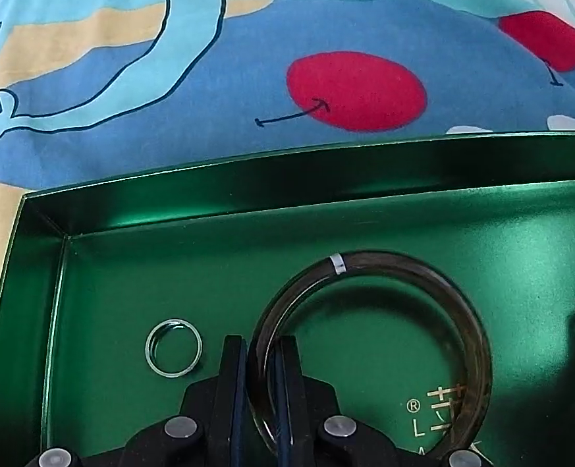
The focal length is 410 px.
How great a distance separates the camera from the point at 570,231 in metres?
0.139

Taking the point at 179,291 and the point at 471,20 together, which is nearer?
the point at 179,291

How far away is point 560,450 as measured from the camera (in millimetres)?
101

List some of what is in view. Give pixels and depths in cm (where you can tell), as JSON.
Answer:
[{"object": "small ring", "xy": [173, 347]}, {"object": "green tray", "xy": [33, 319], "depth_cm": 12.9}]

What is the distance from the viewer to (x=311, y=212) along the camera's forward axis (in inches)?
5.97

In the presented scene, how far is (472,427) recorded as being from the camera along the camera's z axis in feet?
0.345

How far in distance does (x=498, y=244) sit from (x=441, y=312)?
3.7 centimetres

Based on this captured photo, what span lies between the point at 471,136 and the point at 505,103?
6.8cm

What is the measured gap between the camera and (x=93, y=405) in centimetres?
12.4

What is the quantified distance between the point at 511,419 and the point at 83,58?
309mm

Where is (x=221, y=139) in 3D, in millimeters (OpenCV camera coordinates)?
(-29, -43, 178)

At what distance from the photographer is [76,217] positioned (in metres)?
0.147

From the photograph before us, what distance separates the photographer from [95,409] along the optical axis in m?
0.123

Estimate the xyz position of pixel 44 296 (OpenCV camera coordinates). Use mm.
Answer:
(-95, 24, 138)

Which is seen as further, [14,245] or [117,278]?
[117,278]

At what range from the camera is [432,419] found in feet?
0.371

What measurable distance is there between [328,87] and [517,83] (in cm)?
10.0

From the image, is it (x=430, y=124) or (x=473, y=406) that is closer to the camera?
(x=473, y=406)
